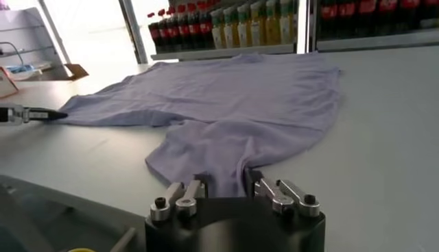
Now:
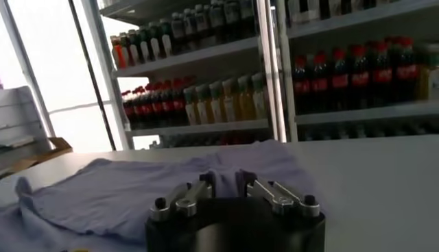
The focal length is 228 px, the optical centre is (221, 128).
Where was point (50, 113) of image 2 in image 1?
[62, 38]
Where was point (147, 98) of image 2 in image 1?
[173, 20]
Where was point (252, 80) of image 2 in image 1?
[280, 3]
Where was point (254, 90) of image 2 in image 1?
[281, 14]
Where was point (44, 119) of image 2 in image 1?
[57, 44]
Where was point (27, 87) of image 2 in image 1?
[36, 9]
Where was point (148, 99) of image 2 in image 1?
[174, 22]
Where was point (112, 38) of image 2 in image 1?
out of view
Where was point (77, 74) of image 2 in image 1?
out of view
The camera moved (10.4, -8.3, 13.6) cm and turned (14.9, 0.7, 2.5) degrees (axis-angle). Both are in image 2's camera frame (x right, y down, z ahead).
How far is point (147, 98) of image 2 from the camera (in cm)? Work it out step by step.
Match in image 1: (173, 20)
Lens distortion: small
Without the rotation = (173, 20) rotated by (-14.9, -0.7, -2.5) degrees = (171, 88)
Parallax in x = 171 - 147 = 24 px
Pixels from centre = 171 - 221 = -50 px
Depth = (focal length × move right - pixels from centre × move ahead) / parallax = (228 × 10.4 - (-50) × 13.6) / 24 = (2371.2 - (-680)) / 24 = 3051.2 / 24 = 127.1 cm
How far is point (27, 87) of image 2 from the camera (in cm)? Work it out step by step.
Match in image 1: (36, 9)
Lens distortion: small
Without the rotation = (36, 9) rotated by (-14.9, -0.7, -2.5) degrees = (45, 83)
Parallax in x = 45 - 27 = 18 px
Pixels from centre = 45 - 221 = -176 px
Depth = (focal length × move right - pixels from centre × move ahead) / parallax = (228 × 10.4 - (-176) × 13.6) / 18 = (2371.2 - (-2393.6)) / 18 = 4764.8 / 18 = 264.7 cm
